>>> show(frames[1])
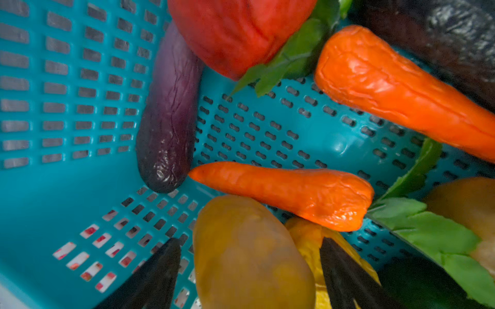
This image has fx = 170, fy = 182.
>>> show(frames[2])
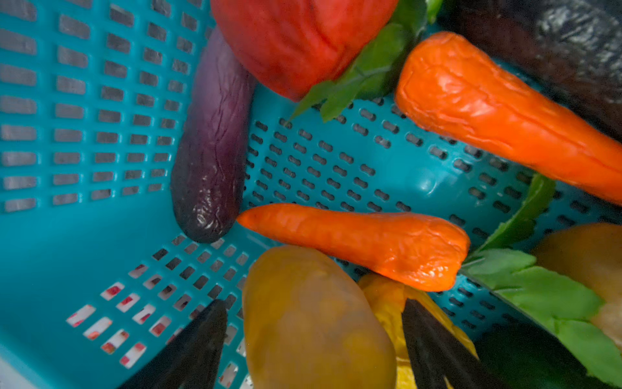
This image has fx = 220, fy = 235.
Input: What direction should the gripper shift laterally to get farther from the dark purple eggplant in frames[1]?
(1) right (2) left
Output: (1)
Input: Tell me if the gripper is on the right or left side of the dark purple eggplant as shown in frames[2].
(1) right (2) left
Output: (1)
